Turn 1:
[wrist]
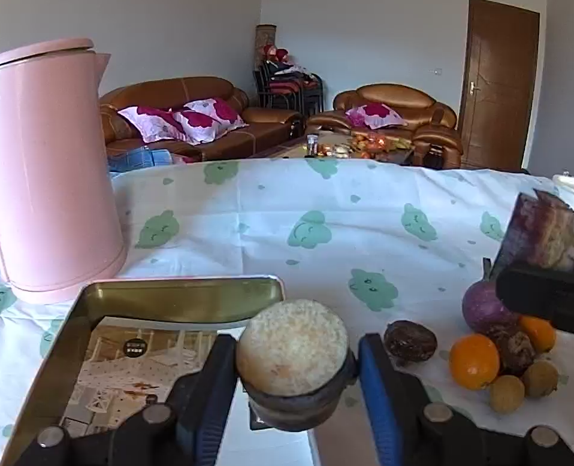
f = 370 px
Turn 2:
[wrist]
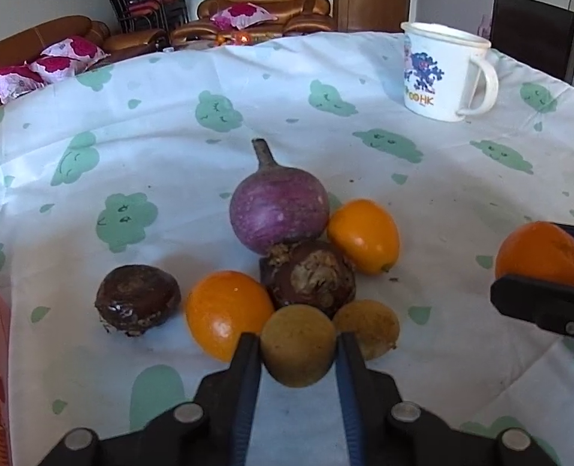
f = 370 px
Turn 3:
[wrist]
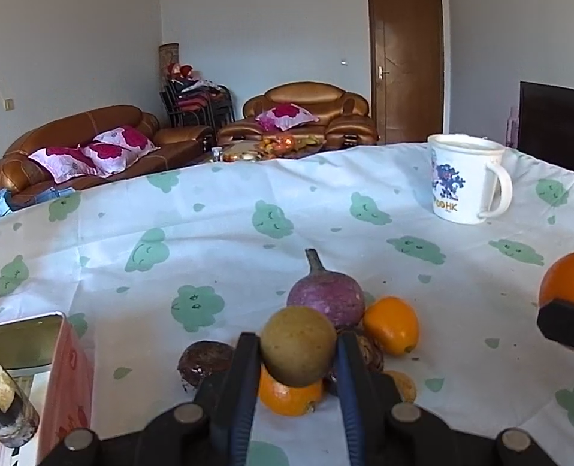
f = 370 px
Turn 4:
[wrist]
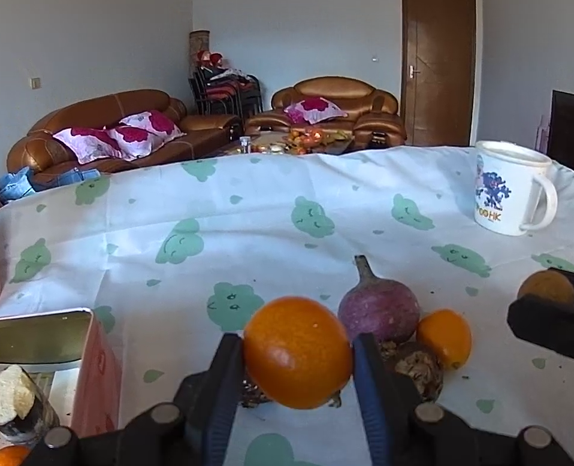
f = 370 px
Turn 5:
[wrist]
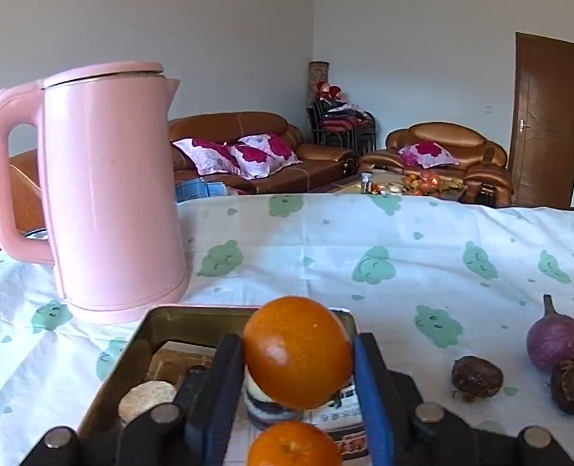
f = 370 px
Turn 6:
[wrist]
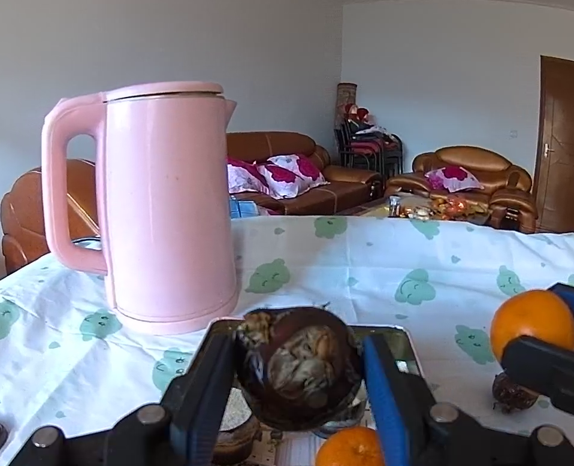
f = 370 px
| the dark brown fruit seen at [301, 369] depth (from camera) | 10.2 centimetres. |
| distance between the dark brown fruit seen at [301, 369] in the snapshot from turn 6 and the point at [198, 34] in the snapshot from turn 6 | 320.9 centimetres. |
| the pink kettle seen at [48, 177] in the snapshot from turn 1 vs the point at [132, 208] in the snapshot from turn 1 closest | The pink kettle seen at [48, 177] in the snapshot from turn 1. |
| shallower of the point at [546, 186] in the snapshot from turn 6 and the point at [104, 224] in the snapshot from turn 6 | The point at [104, 224] in the snapshot from turn 6. |
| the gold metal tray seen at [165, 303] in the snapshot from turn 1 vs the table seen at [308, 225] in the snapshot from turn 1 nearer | The gold metal tray. |
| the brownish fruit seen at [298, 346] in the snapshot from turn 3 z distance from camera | 10.7 centimetres. |
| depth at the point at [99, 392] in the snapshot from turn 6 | 23.5 centimetres. |
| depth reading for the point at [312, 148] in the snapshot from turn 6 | 373.5 centimetres. |
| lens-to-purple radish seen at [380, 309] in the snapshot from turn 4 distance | 20.3 centimetres. |
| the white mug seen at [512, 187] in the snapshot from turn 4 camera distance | 35.0 centimetres. |
